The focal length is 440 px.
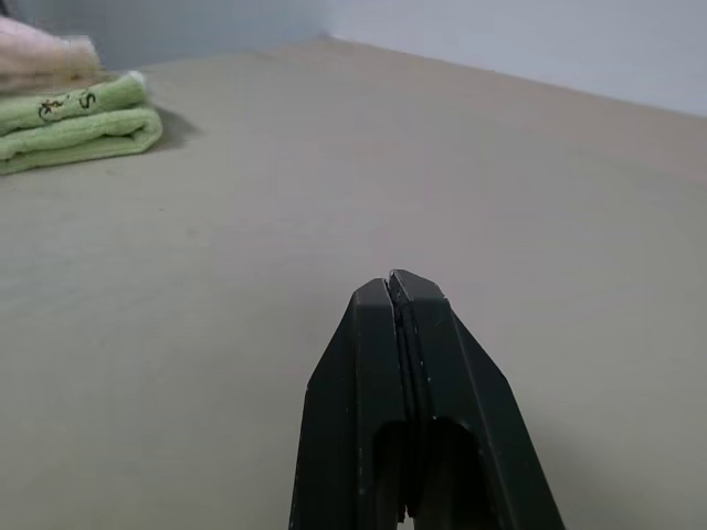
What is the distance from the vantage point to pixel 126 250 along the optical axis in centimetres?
26.4

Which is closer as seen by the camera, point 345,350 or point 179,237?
point 345,350

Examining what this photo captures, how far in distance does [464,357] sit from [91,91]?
42.2 cm

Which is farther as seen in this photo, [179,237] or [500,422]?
[179,237]

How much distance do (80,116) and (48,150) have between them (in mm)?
39

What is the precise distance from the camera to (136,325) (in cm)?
20.7

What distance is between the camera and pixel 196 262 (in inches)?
9.93

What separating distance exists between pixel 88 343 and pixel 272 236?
11.5 centimetres

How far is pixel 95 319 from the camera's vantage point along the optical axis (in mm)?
212

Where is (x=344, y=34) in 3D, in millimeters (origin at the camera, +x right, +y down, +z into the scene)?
(-8, -432, 825)

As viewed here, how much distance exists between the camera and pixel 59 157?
1.202 feet

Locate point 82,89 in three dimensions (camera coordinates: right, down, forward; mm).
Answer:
(-233, -151, 379)

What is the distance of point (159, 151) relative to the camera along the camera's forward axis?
0.391 meters

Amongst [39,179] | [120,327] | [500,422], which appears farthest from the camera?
[39,179]

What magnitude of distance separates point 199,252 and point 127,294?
0.157 ft

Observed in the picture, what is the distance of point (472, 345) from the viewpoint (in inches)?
2.76

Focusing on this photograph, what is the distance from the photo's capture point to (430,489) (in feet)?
0.209

